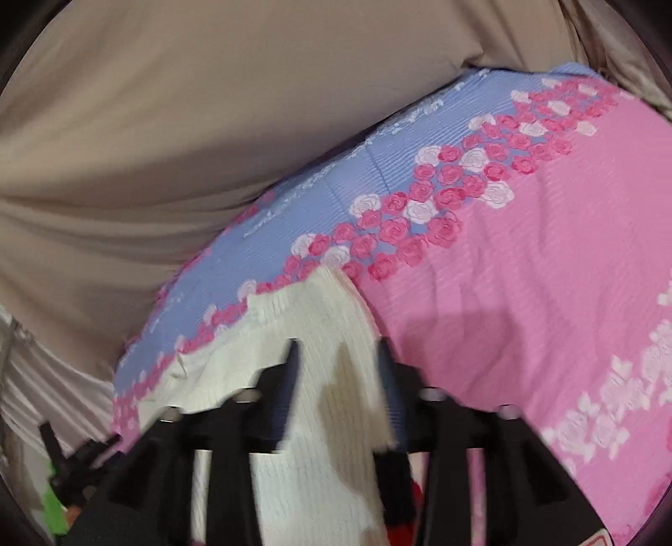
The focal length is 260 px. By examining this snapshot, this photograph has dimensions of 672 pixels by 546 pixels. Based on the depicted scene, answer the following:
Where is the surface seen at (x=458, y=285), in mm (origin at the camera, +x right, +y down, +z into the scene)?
(97, 2, 194)

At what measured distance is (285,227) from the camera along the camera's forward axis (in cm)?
37.2

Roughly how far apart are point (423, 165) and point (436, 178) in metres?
0.031

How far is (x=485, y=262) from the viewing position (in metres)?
0.189

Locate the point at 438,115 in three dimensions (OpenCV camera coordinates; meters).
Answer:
(0.148, -0.244, 0.301)

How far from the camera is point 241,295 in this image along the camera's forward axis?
35.5 cm

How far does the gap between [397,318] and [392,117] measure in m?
0.346

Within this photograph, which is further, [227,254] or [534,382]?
[227,254]

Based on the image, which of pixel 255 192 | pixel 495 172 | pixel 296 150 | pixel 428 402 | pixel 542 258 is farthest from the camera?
pixel 255 192

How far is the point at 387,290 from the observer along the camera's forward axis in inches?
9.05

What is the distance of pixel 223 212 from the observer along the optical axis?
0.495 m

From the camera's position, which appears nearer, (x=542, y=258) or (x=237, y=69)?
(x=542, y=258)

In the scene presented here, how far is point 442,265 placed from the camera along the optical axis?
0.210 metres

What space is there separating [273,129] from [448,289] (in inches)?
12.84

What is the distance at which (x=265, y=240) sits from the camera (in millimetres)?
388

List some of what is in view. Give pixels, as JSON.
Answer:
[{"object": "sweater", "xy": [319, 336]}]

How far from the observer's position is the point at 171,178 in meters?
0.351

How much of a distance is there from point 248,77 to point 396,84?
8.43 inches
